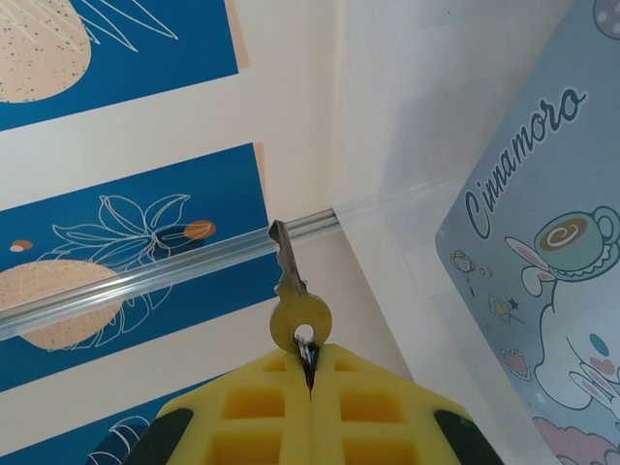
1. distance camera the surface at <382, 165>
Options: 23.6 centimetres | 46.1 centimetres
46.1 centimetres
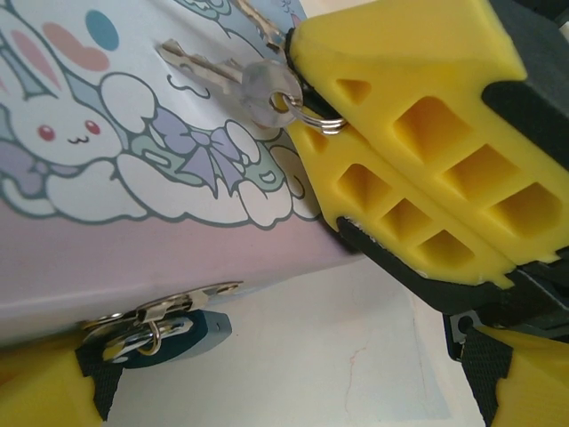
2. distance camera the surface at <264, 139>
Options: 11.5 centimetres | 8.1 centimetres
8.1 centimetres
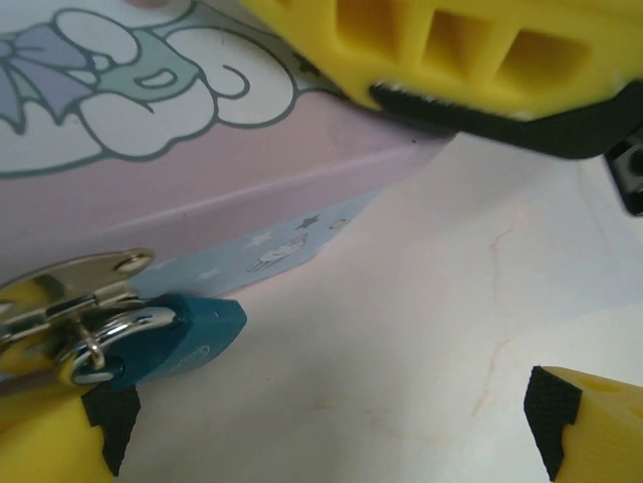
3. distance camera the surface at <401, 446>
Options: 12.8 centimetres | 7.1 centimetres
12.8 centimetres
